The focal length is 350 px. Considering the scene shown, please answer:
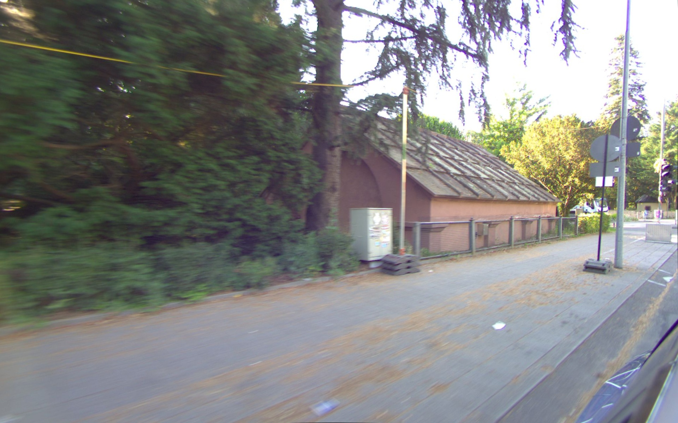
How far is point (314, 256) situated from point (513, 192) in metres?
11.0

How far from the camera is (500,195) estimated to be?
1258 centimetres

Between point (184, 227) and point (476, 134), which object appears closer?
point (184, 227)

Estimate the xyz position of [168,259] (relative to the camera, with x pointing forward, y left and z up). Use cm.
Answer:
(452, 213, -65)

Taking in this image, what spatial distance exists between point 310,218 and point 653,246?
12486mm

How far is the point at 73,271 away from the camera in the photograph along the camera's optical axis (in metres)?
3.76

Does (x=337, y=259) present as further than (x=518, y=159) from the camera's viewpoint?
No

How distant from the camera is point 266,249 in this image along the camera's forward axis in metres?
6.45

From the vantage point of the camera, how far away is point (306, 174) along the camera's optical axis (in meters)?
6.79

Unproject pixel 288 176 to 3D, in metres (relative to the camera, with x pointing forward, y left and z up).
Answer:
(7.26, 0.95, 0.63)

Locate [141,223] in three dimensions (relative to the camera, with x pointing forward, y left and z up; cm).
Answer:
(497, 274, -22)

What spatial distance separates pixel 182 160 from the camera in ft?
16.6

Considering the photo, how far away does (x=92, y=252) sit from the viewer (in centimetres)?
456

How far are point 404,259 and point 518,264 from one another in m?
3.18

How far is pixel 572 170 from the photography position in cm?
1946

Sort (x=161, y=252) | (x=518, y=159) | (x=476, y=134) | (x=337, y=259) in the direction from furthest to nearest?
(x=476, y=134), (x=518, y=159), (x=337, y=259), (x=161, y=252)

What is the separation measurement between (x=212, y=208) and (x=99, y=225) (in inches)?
62.8

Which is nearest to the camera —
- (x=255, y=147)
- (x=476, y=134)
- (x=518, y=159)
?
(x=255, y=147)

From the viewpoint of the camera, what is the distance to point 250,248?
21.9ft

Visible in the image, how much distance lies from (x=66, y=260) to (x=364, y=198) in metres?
9.62

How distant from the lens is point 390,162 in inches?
429

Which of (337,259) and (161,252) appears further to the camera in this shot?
(337,259)

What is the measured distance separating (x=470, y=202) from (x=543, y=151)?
13.2 meters
